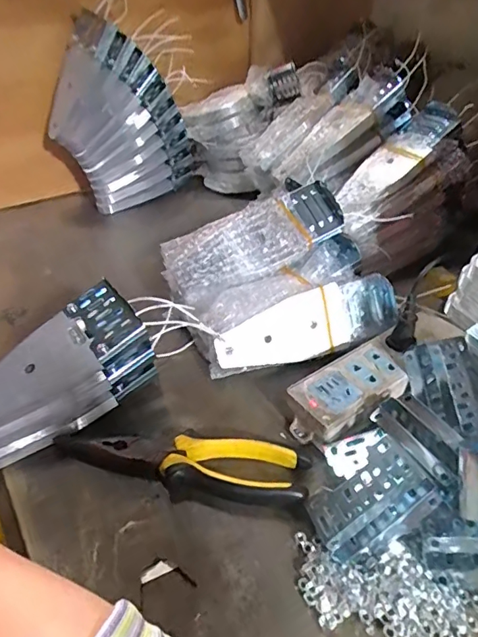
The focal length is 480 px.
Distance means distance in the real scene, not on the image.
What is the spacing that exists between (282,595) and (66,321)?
0.846 ft

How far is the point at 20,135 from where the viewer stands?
71.7 centimetres

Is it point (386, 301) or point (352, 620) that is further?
point (386, 301)

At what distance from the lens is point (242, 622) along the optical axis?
28.6cm

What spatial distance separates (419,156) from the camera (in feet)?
1.78

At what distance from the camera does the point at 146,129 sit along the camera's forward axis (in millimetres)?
698

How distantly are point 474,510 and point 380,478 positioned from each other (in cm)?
5.8

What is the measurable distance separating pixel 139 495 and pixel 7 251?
43.2 centimetres

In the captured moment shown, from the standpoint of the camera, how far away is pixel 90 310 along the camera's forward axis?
40.1 cm

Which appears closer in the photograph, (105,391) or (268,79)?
(105,391)

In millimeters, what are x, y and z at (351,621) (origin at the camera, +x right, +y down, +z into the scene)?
(67, 180, 286)

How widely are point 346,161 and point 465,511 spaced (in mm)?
419

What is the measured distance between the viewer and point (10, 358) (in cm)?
38.4

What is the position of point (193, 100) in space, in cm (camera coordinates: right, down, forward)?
(-6.7, -32.7, 72.1)

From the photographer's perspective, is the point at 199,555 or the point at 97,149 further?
the point at 97,149

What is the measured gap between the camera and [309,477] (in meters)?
0.37

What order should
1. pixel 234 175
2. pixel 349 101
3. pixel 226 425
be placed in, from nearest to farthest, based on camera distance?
pixel 226 425 → pixel 349 101 → pixel 234 175

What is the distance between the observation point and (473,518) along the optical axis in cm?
30.1

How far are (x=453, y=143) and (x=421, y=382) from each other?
11.79 inches

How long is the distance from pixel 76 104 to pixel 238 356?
46.2 centimetres

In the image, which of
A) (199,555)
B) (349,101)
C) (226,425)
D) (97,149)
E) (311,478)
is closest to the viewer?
(199,555)

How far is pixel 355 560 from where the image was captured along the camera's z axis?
1.003 ft

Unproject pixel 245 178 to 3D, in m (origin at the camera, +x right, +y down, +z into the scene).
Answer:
(0.010, -0.219, 0.753)
